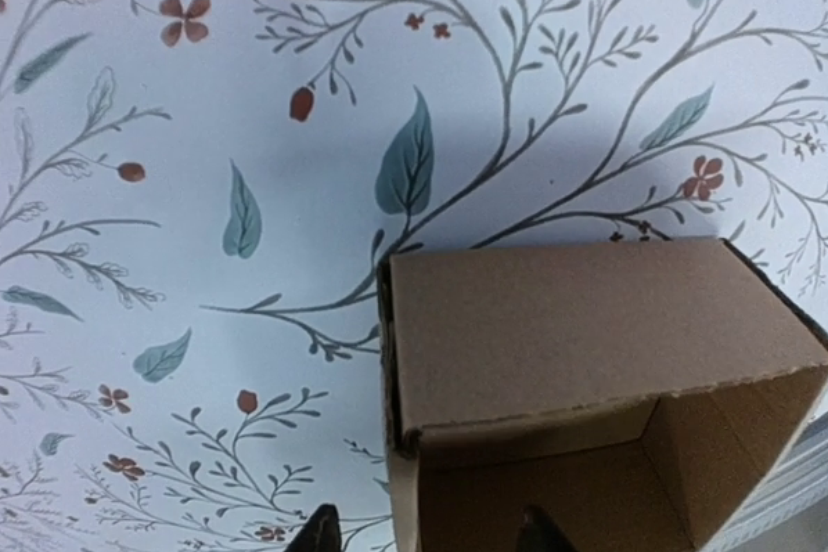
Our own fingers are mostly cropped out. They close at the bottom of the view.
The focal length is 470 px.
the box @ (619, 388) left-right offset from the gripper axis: 0.03 m to the right.
